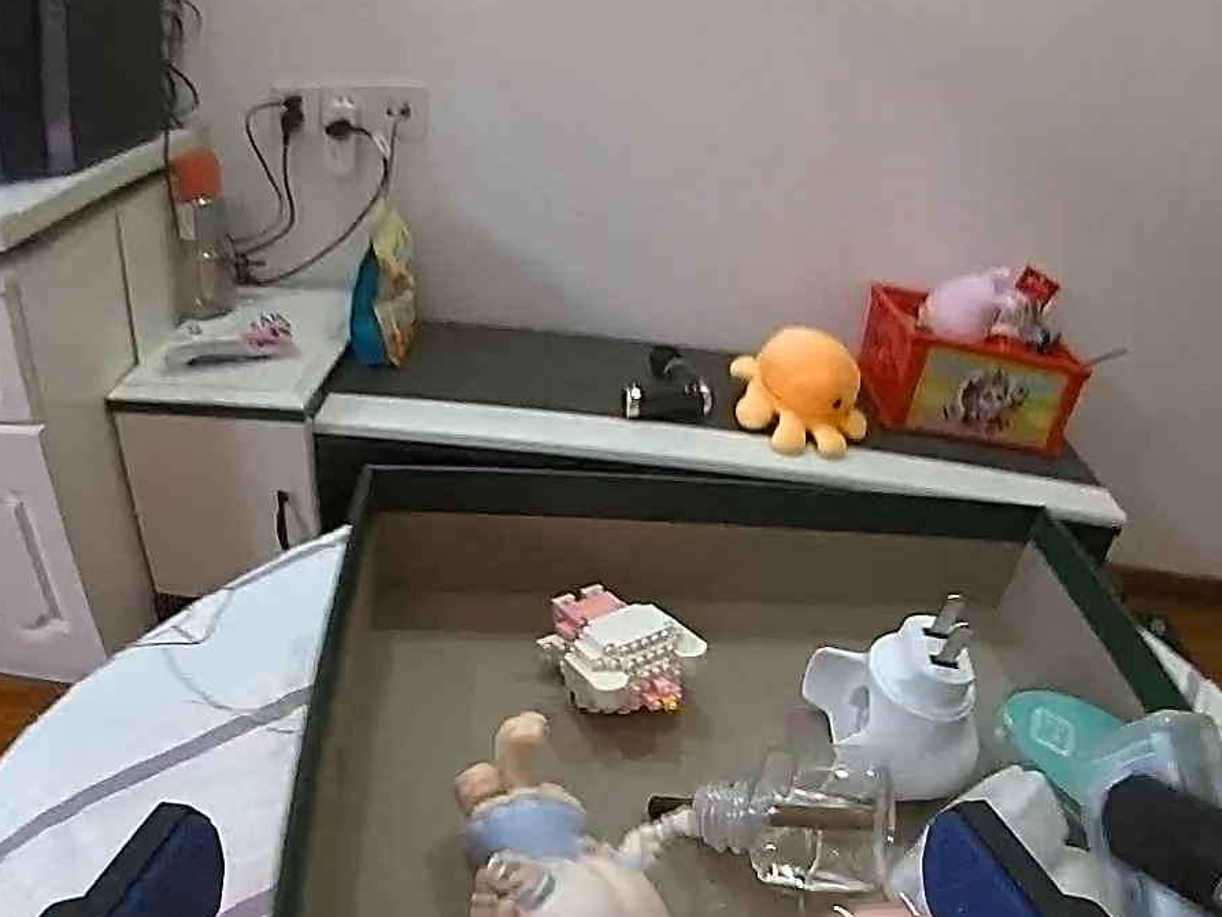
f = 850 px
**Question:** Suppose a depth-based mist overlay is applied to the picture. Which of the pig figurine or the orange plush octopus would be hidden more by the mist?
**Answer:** the orange plush octopus

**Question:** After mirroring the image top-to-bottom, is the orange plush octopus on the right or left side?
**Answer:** right

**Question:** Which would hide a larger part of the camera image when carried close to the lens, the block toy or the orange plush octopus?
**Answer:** the orange plush octopus

